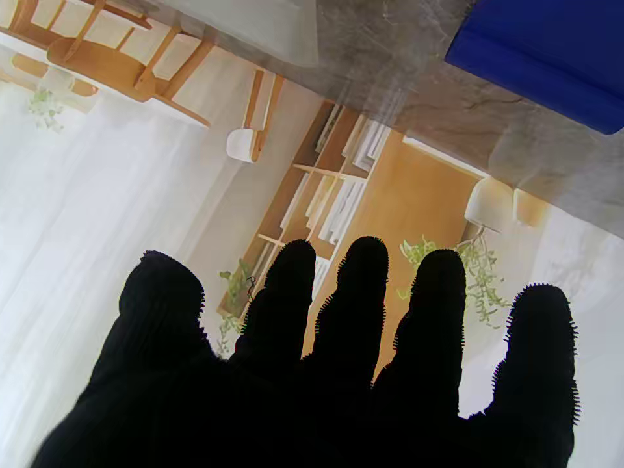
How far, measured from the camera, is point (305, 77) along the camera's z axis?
482mm

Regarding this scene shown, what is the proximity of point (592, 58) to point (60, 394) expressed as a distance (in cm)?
61.9

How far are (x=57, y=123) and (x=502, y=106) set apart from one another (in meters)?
0.56

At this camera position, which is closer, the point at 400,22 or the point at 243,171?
the point at 400,22

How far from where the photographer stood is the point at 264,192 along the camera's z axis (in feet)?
1.65

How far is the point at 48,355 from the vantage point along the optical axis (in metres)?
0.46

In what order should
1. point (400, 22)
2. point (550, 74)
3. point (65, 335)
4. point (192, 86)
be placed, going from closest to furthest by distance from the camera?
point (550, 74)
point (400, 22)
point (65, 335)
point (192, 86)

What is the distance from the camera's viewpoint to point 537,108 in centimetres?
27.7

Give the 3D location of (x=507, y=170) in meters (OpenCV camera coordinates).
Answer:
(0.261, -0.084, 0.462)

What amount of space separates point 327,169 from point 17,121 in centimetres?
44.0

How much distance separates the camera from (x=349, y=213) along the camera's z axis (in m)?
0.50

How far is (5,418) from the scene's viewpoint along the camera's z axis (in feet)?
1.48

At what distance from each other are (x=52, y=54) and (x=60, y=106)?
8.5 centimetres

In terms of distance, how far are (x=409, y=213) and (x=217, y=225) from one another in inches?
10.67

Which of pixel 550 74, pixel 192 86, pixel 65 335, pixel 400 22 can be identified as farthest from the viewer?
pixel 192 86

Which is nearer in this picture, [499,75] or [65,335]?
[499,75]

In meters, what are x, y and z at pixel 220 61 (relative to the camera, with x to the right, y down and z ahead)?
(-0.134, -0.253, 0.530)

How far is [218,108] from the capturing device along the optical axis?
1.705 ft

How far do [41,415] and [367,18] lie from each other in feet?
1.90

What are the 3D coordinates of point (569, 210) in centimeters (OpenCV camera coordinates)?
(37.8, -3.5, 50.4)

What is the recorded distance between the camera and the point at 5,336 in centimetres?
46.3

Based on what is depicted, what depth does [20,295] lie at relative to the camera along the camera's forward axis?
0.47m
